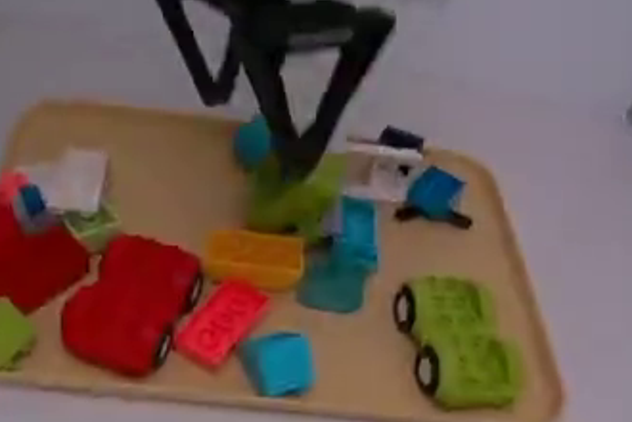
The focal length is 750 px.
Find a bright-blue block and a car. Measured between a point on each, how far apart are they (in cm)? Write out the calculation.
Bright-blue block: pixel (278, 365), depth ≈ 42.9 cm
Car: pixel (115, 323), depth ≈ 42.8 cm
Offset across the image ≈ 9.6 cm
Depth offset = 42.9 - 42.8 = 0.1 cm
Straight-line distance = sqrt(offset across the image^2 + depth offset^2) = sqrt(9.6^2 + 0.1^2) = 9.6 cm
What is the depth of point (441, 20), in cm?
68.9
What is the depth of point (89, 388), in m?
0.42
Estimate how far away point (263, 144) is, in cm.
57.0
